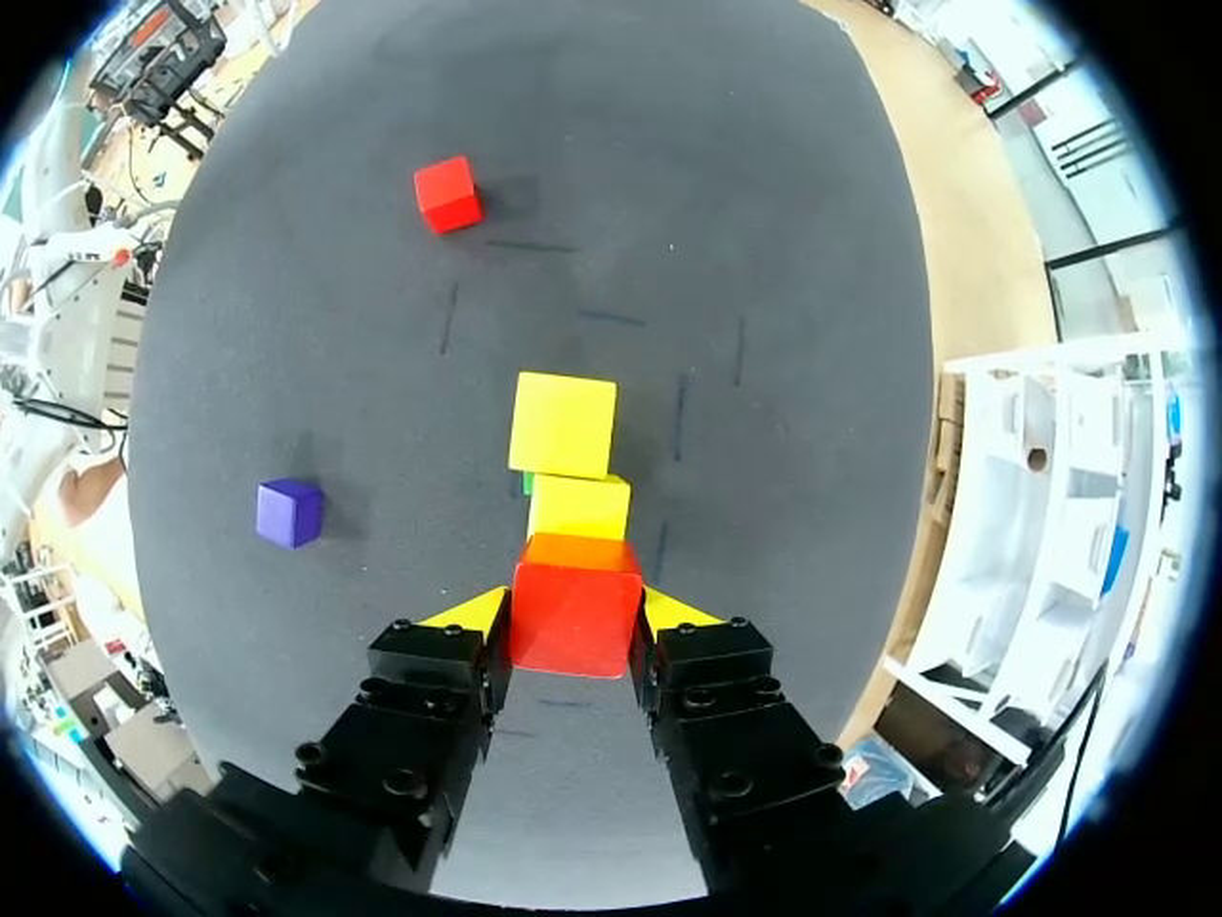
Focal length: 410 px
Q1. If the purple cube at [291, 505] and the yellow cube at [562, 411] exchange spots in this image, where does the purple cube at [291, 505] sit relative to the yellow cube at [562, 411], right or left?
A1. right

Q2. To drag the purple cube at [291, 505] toward the centre of the photo, which way should it be pulled, right or left?
A2. right

Q3. If the image is read out row by row starting from the top, is the purple cube at [291, 505] reached before the red cube at [447, 199]?
A3. no

